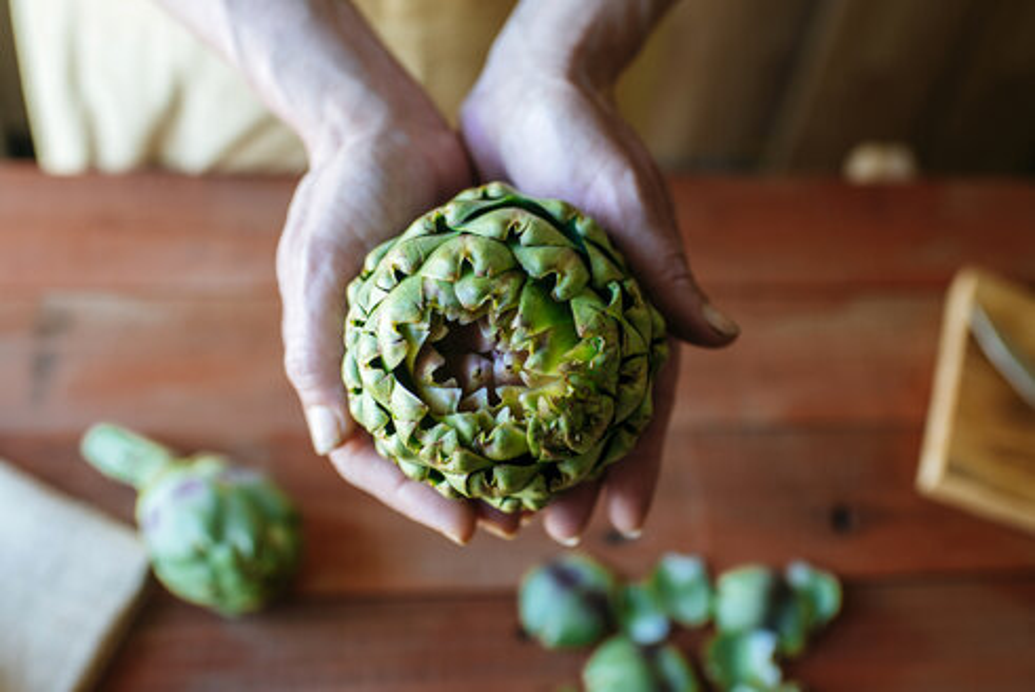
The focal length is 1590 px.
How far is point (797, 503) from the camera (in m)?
0.750
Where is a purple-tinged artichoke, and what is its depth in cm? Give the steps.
Position in the image: (203, 520)
Edges: (91, 429), (283, 585)
Span in the image = sqrt((283 - 91)^2 + (585 - 429)^2) = 247 px
Actual span ≈ 10.5 cm
Depth = focal length * actual span / span in the image = 1590 * 10.5 / 247 = 67.6 cm
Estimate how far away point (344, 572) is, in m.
0.709
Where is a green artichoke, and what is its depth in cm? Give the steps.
Position in the image: (500, 349)
Edges: (365, 264), (639, 433)
Span in the image = sqrt((639 - 365)^2 + (433 - 264)^2) = 322 px
Actual span ≈ 10.8 cm
Depth = focal length * actual span / span in the image = 1590 * 10.8 / 322 = 53.3 cm
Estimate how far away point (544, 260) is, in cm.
52.9
